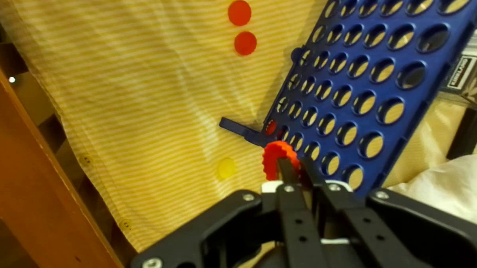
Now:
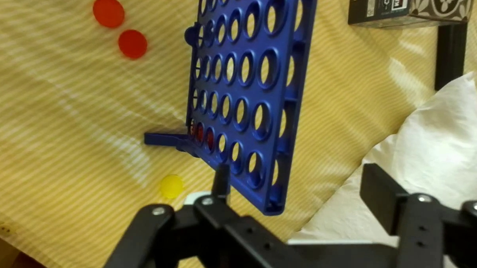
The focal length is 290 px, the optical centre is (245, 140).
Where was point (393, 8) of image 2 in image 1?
[448, 85]
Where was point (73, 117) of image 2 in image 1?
[180, 86]
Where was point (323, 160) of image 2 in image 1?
hidden
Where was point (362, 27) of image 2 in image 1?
hidden
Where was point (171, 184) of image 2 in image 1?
[227, 166]
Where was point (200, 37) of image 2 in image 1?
[303, 58]
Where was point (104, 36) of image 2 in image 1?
[227, 29]
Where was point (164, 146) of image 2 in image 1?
[233, 133]
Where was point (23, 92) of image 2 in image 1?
[152, 53]
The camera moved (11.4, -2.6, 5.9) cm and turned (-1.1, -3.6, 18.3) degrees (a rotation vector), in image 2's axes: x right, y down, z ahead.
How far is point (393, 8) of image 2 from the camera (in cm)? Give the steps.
In image 1: (448, 85)
Lens distortion: small
With the camera's turn undone = (448, 85) rotated by (1.1, 3.6, -18.3) degrees = (447, 9)
Disparity in x = 447 − 393 = 54 px
Pixels from centre = 447 − 245 = 202 px
Depth = (focal length × move right − pixels from centre × move ahead) ÷ disparity = (290 × 11.4 − 202 × 5.9) ÷ 54 = (3306 − 1191.8) ÷ 54 = 2114.2 ÷ 54 = 39.2 cm
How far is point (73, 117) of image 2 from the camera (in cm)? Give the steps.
In image 1: (180, 86)
Lens distortion: small
With the camera's turn undone = (180, 86) rotated by (1.1, 3.6, -18.3) degrees = (184, 101)
Disparity in x = 184 − 73 = 111 px
Pixels from centre = 184 − 245 = -61 px
Depth = (focal length × move right − pixels from centre × move ahead) ÷ disparity = (290 × 11.4 − (-61) × 5.9) ÷ 111 = (3306 − (-359.9)) ÷ 111 = 3665.9 ÷ 111 = 33.0 cm
